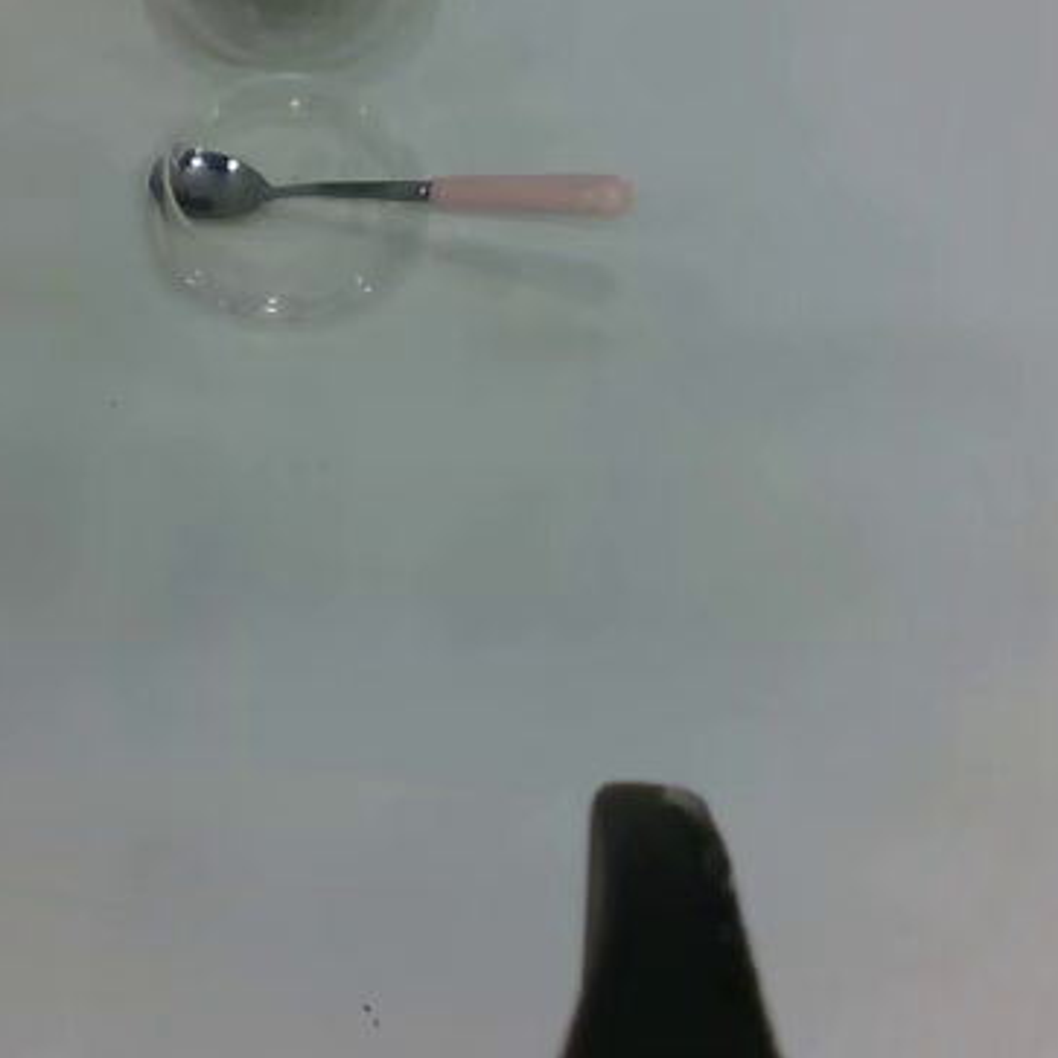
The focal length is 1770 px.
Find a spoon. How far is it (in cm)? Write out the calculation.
Location: (214, 187)
Edge pixels: (153, 182), (628, 182)
Span in the image = 628 − 153 = 475 px
Physical span ≈ 14.9 cm
Depth = focal length × physical span ÷ span in the image = 1770 × 14.9 ÷ 475 = 55.5 cm
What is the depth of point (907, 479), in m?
0.515
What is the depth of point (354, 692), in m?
0.479
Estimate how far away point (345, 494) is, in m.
0.508
